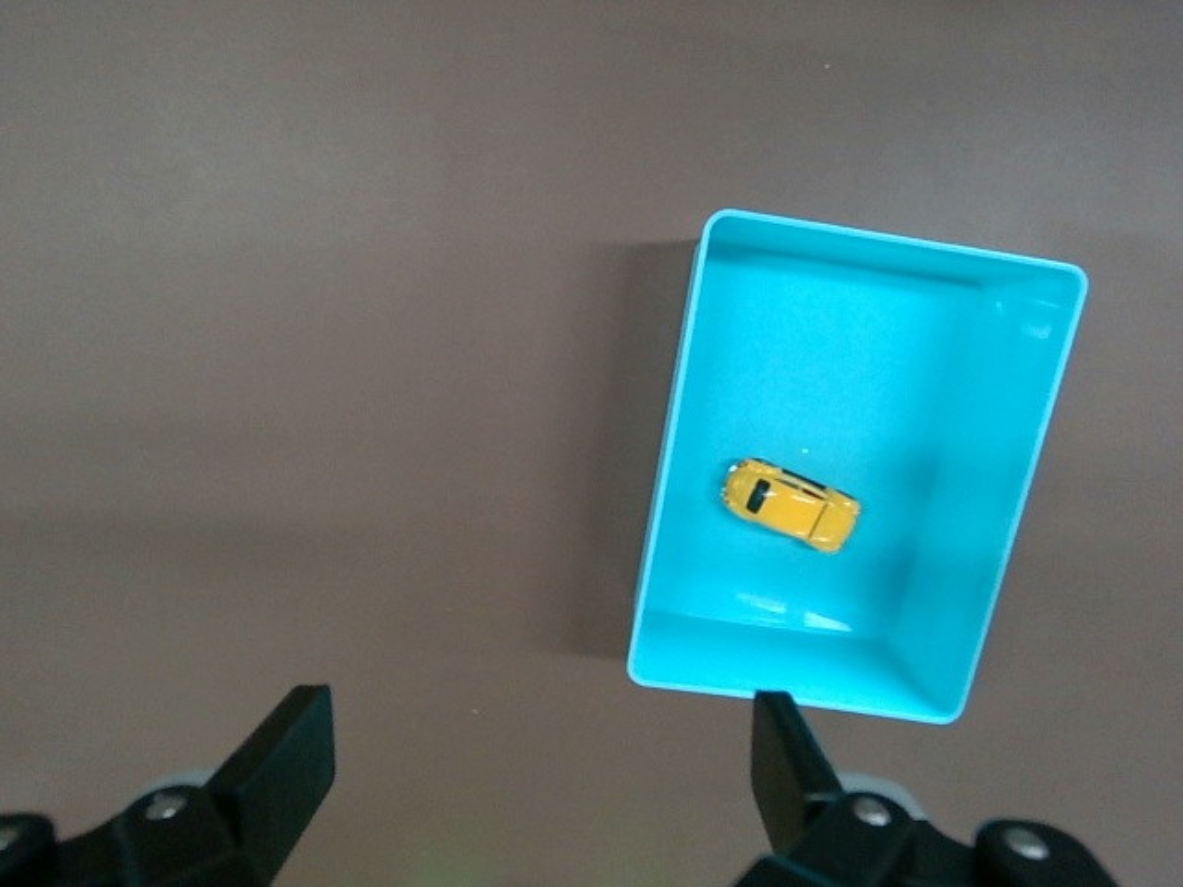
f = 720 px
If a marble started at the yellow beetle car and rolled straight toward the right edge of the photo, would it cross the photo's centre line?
no
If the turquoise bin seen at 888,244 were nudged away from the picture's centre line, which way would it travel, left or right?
right
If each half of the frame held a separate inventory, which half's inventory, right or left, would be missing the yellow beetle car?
left
